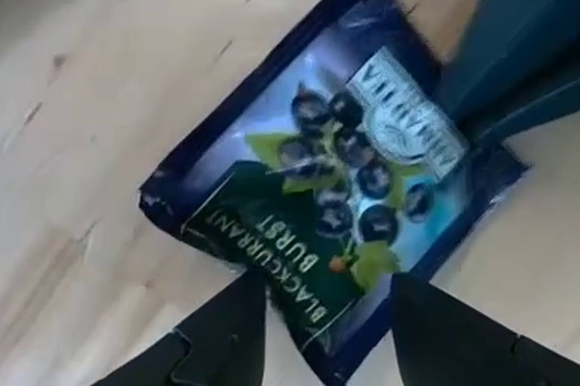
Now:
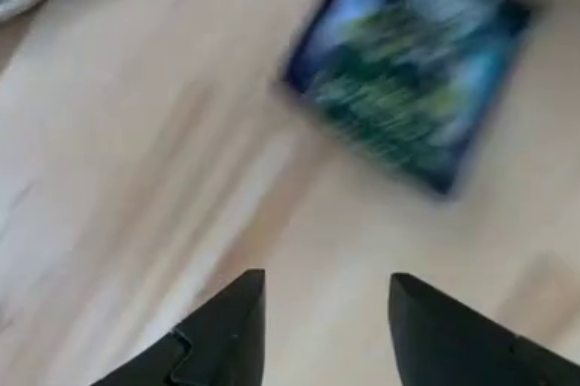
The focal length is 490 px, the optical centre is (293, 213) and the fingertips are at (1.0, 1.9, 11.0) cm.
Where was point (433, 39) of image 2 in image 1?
[384, 176]
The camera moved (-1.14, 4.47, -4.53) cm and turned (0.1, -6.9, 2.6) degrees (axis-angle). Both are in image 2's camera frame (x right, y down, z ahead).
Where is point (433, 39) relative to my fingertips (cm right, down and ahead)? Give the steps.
Match in image 1: (384, 176)
Lens distortion: small
With the camera's turn undone = (384, 176) rotated by (-0.1, 6.9, -2.6) degrees = (445, 170)
Parallax in y = 170 - 39 = 131 px
Pixels from centre = 170 - 213 = -43 px
Depth = (focal length * move down - pixels from centre * move ahead) / parallax = (490 * 4.47 - (-43) * (-4.53)) / 131 = (2190.3 - 194.79) / 131 = 1995.51 / 131 = 15.2 cm
Right of the camera = (x - centre x) * depth / focal length = (433 - 293) * 15.2 / 490 = 4.3 cm
Down from the camera = (y - centre y) * depth / focal length = (39 - 213) * 15.2 / 490 = -5.4 cm
From the fingertips = (right, down, depth) - fingertips = (4.3, -5.4, 15.2) - (1.0, 1.9, 11.0) = (3.3, -7.3, 4.2) cm
If I closed now, would that point be between the fingertips? no
